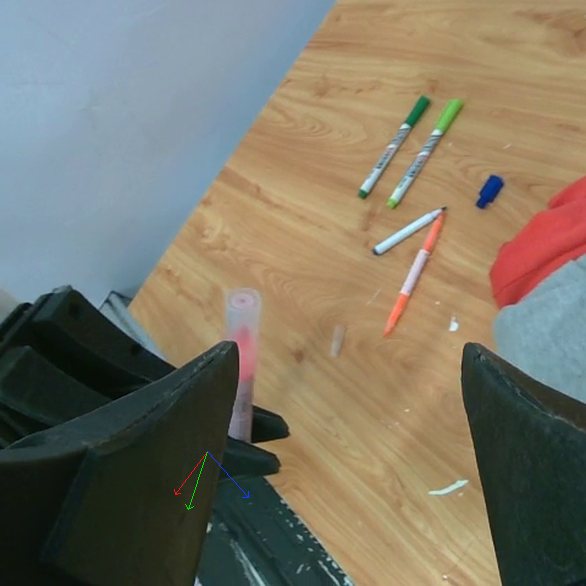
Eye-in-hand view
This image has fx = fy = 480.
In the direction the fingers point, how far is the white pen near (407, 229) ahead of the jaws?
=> 28.2 centimetres
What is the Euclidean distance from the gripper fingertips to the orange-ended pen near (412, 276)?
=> 32.1 centimetres
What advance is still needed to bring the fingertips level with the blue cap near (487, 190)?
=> 28.3 centimetres
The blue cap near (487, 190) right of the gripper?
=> yes
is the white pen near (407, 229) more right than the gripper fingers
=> yes
